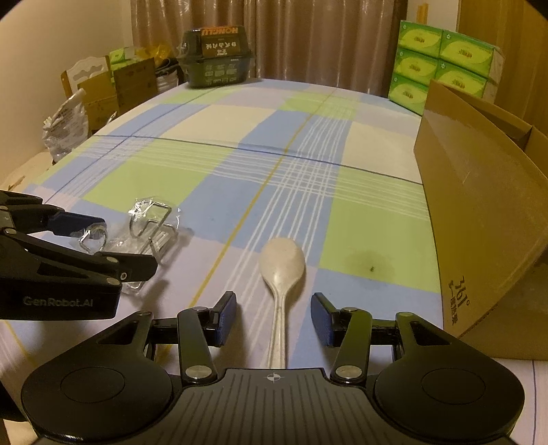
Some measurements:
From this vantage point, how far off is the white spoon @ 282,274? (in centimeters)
Approx. 16 cm
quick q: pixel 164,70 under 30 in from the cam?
Nope
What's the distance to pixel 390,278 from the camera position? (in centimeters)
Approx. 19 cm
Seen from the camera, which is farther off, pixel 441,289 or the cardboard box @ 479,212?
Pixel 441,289
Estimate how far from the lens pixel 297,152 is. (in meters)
Approx. 0.33 m
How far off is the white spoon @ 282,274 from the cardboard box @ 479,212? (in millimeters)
Approx. 143 mm
